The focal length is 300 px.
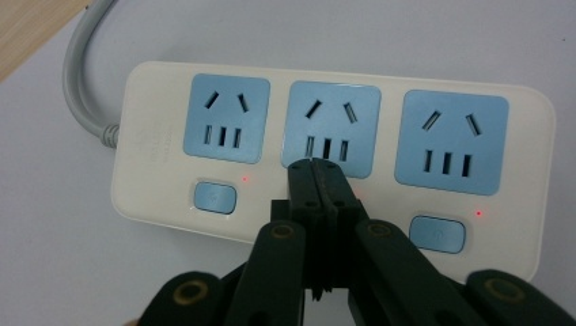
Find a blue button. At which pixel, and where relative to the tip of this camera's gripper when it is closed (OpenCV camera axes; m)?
[213,197], offset (-0.040, 0.007, 0.006)

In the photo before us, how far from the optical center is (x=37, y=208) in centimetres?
17.0

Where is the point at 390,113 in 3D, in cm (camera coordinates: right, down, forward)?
(3.7, -1.8, 10.6)

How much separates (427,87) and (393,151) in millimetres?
26

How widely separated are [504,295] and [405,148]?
0.193 feet

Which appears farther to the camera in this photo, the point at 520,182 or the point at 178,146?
the point at 178,146

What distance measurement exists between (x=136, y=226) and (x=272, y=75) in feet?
0.359

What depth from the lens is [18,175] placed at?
17.4 centimetres

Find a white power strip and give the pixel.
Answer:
[333, 156]

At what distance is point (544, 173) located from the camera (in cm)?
9.6

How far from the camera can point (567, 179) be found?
0.120 metres

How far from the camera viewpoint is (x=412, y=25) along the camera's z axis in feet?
0.443

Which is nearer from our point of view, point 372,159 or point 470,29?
point 372,159

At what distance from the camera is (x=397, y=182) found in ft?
0.342

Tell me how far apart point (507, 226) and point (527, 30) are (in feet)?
0.291

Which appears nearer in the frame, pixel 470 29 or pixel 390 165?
pixel 390 165

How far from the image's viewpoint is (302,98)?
11.2cm

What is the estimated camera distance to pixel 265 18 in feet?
0.491

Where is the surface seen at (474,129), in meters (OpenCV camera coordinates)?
(0.064, -0.011, 0.100)
